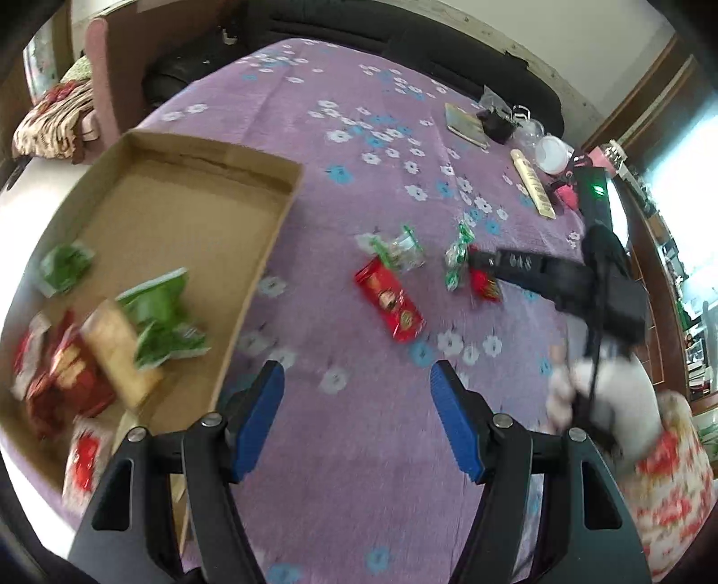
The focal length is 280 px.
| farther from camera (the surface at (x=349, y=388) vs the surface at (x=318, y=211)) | surface at (x=318, y=211) |
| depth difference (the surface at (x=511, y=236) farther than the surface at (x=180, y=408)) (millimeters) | 166 |
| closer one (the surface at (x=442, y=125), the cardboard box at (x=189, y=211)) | cardboard box at (x=189, y=211) |
